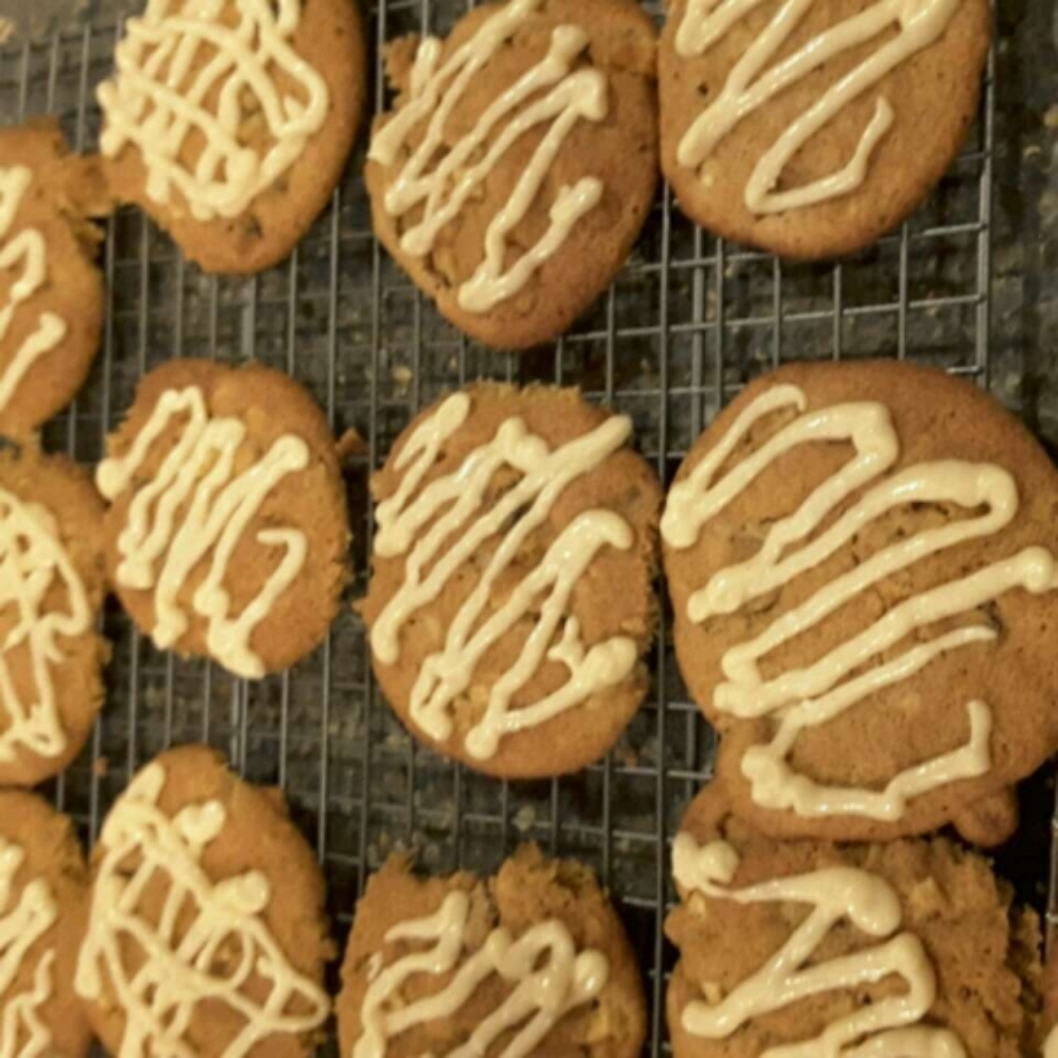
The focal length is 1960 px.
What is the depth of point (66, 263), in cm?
42.5
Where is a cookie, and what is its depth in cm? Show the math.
Location: (515, 577)
Edge pixels: (512, 387), (512, 774)
Size in the image = 774 - 387 = 387 px
Real size: about 7.3 cm
Distance = focal length * real size / size in the image = 1960 * 7.3 / 387 = 37.0 cm
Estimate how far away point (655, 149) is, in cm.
36.8
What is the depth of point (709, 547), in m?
0.35
